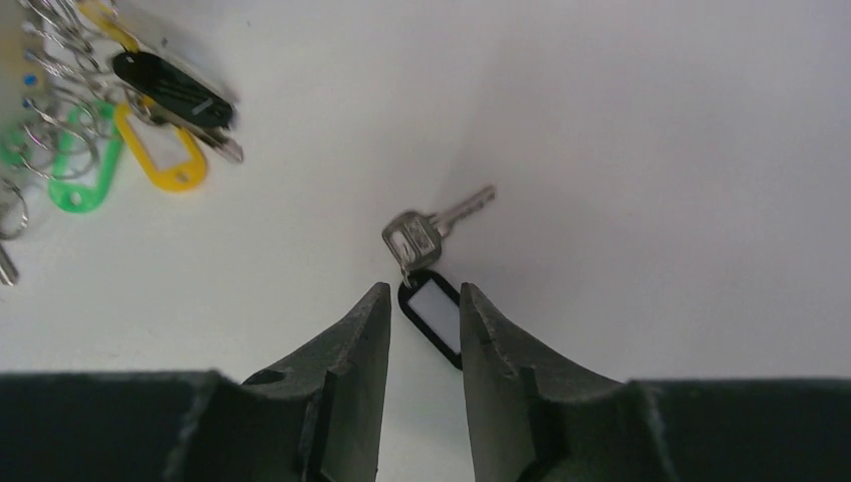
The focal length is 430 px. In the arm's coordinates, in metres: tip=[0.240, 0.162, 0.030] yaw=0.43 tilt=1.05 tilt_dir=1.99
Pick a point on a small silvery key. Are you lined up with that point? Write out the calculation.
Small silvery key: pixel (414, 233)
Going straight down, the gripper lands at: (422, 294)
Error right in the image ≈ -0.003 m
Error up in the image ≈ 0.025 m
Image right, in the arm's axes = (cos(yaw), sin(yaw)) = (cos(0.43), sin(0.43)) = (0.909, 0.417)
Image up, in the arm's axes = (-sin(yaw), cos(yaw)) = (-0.417, 0.909)
Move = error right × image right + error up × image up = -0.003 × (0.909, 0.417) + 0.025 × (-0.417, 0.909) = (-0.013, 0.021) m
Target = tip + move = (0.240, 0.162) + (-0.013, 0.021) = (0.227, 0.183) m
Distance to move = √((-0.013)² + 0.021²) = 0.025 m
Lined up (within 0.02 m)? 0.025 ≥ 0.02, so no
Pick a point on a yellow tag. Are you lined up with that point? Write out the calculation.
Yellow tag: pixel (182, 176)
Going straight down, the gripper lands at: (422, 294)
Error right in the image ≈ -0.102 m
Error up in the image ≈ 0.049 m
Image right, in the arm's axes = (cos(yaw), sin(yaw)) = (cos(0.43), sin(0.43)) = (0.909, 0.417)
Image up, in the arm's axes = (-sin(yaw), cos(yaw)) = (-0.417, 0.909)
Move = error right × image right + error up × image up = -0.102 × (0.909, 0.417) + 0.049 × (-0.417, 0.909) = (-0.113, 0.002) m
Target = tip + move = (0.240, 0.162) + (-0.113, 0.002) = (0.127, 0.164) m
Distance to move = √((-0.113)² + 0.002²) = 0.113 m
Lined up (within 0.02 m)? 0.113 ≥ 0.02, so no
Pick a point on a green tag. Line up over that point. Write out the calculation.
Green tag: pixel (78, 198)
Going straight down, the gripper lands at: (422, 294)
Error right in the image ≈ -0.146 m
Error up in the image ≈ 0.039 m
Image right, in the arm's axes = (cos(yaw), sin(yaw)) = (cos(0.43), sin(0.43)) = (0.909, 0.417)
Image up, in the arm's axes = (-sin(yaw), cos(yaw)) = (-0.417, 0.909)
Move = error right × image right + error up × image up = -0.146 × (0.909, 0.417) + 0.039 × (-0.417, 0.909) = (-0.149, -0.025) m
Target = tip + move = (0.240, 0.162) + (-0.149, -0.025) = (0.091, 0.137) m
Distance to move = √((-0.149)² + (-0.025)²) = 0.151 m
Lined up already (within 0.02 m)? 0.151 ≥ 0.02, so no
